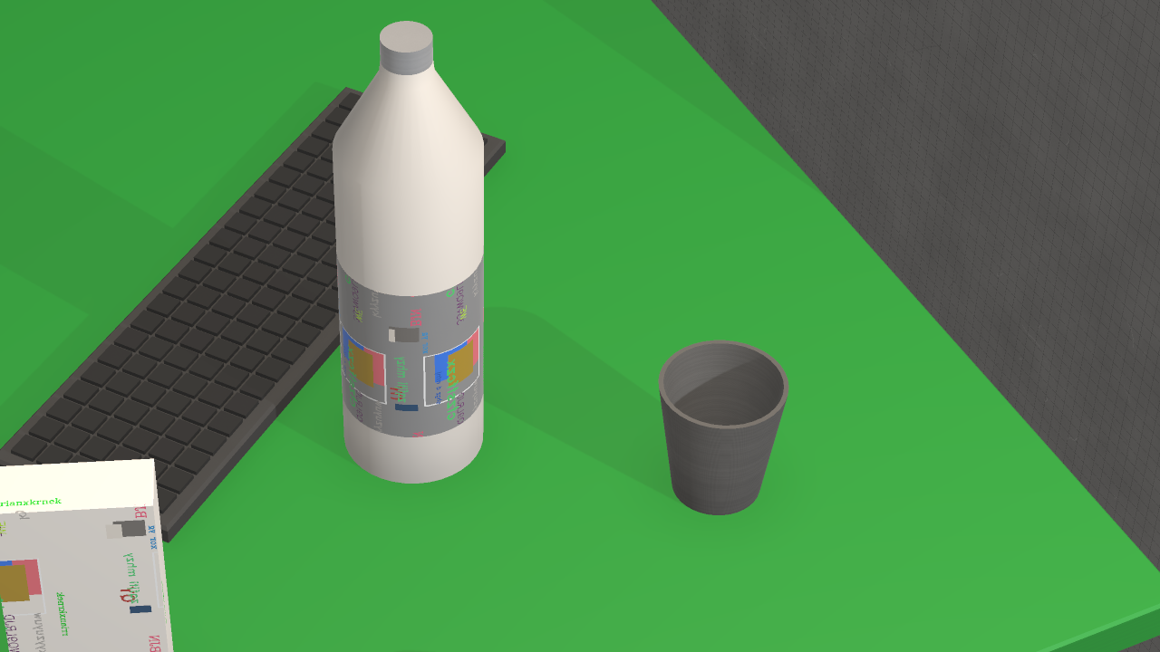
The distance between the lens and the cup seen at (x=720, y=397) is 1.8 meters.
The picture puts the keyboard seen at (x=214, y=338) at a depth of 1.9 meters.
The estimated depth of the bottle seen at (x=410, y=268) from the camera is 1.7 meters.
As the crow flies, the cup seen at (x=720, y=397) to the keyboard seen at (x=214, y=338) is 0.3 meters.
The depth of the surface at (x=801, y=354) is 1.9 meters.
